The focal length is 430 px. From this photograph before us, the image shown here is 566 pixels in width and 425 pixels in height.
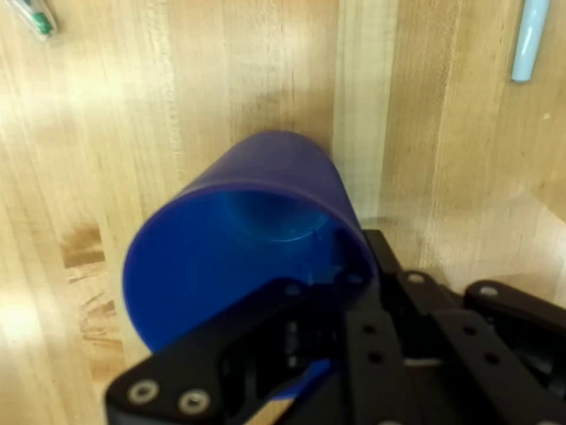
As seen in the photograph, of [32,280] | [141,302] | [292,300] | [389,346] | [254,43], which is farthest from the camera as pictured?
[32,280]

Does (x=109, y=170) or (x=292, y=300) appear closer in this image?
(x=292, y=300)

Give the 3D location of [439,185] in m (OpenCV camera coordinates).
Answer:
(0.083, -0.015, 0.229)

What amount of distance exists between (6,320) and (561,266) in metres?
0.347

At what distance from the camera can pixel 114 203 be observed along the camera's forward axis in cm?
24.6

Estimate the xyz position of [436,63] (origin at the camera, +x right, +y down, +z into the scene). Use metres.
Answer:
(0.072, -0.070, 0.203)

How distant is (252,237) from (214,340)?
0.126 meters

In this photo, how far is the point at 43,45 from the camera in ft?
0.697

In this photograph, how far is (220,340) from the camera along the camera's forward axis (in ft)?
0.319

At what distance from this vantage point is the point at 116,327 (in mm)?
285

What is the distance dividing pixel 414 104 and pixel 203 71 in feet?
0.344

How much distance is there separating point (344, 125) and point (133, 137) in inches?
4.35

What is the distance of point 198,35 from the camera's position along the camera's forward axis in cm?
20.5

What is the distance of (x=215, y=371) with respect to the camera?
0.290 feet

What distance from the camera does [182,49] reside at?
20.9cm

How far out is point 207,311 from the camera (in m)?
0.169

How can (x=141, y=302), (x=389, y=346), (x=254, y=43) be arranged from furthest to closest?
(x=254, y=43) > (x=141, y=302) > (x=389, y=346)

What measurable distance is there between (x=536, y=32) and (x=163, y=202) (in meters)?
0.199

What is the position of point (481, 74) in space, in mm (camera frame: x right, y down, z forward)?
(94, -65, 204)

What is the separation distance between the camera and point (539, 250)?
0.794 ft

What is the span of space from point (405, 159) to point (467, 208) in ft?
0.148

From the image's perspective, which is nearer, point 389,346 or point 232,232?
point 389,346

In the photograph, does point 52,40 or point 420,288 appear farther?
point 52,40
